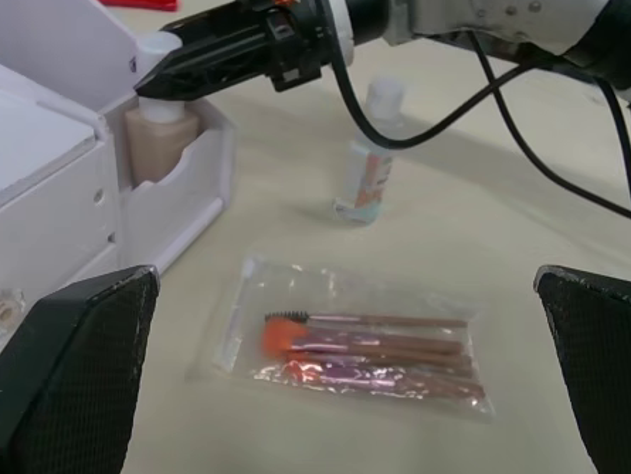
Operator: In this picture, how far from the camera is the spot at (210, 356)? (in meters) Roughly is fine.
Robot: It's 0.30 m away.
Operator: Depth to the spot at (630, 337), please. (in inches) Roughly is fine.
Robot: Roughly 3 in from the viewpoint.
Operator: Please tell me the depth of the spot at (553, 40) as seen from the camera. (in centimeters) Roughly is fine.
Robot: It's roughly 28 cm from the lens.
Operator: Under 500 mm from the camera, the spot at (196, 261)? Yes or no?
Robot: yes
